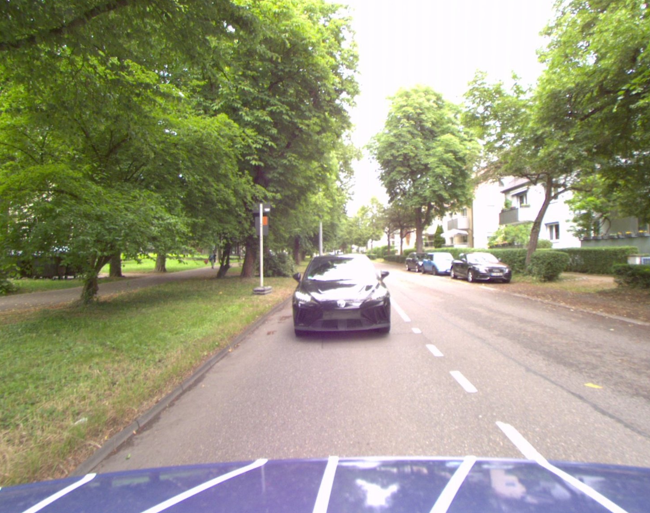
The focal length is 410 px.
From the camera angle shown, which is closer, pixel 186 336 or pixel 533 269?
pixel 186 336

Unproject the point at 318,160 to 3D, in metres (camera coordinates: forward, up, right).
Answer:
(15.76, 3.71, -0.21)

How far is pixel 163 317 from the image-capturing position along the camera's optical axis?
9.25 meters

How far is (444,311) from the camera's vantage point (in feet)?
35.3

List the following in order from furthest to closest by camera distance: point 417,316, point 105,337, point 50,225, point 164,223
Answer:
point 417,316 → point 164,223 → point 105,337 → point 50,225

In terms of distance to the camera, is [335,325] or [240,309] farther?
[240,309]

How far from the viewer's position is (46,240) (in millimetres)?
6425

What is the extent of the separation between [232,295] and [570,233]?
2062 centimetres

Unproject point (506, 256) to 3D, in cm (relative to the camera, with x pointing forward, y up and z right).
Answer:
(2062, 2, 939)

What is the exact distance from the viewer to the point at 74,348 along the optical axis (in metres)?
6.29

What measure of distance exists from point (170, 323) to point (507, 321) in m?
7.47

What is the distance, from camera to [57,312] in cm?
1028

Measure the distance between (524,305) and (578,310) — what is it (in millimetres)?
1392

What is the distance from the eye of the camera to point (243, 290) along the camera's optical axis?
15.3 metres

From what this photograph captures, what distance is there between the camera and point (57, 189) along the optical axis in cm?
737

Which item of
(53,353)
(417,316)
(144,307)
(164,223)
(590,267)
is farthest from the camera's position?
(590,267)

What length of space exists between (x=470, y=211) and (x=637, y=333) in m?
38.5

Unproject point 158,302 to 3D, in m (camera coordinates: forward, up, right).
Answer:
(12.15, -1.36, -4.92)

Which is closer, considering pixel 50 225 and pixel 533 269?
pixel 50 225

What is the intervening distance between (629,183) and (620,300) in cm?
352

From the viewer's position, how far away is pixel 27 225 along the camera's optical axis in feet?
22.5

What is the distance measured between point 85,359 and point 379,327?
4497mm

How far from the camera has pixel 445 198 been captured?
36.5m
